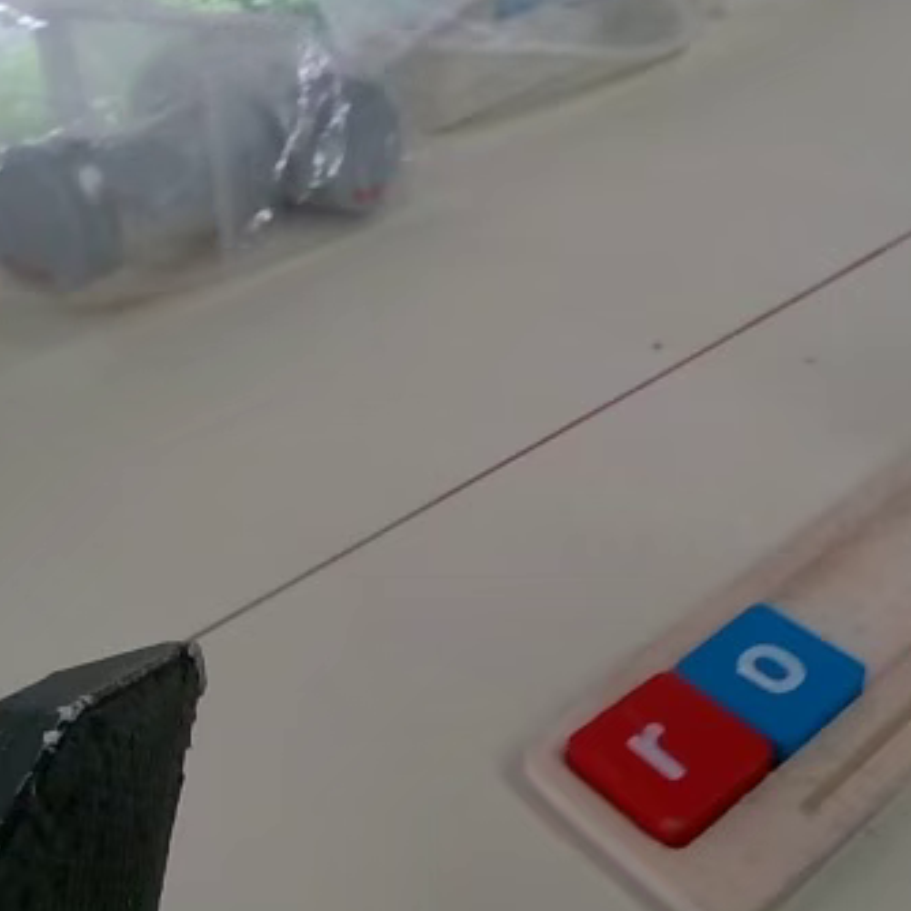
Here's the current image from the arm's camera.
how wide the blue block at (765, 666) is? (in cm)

2.9

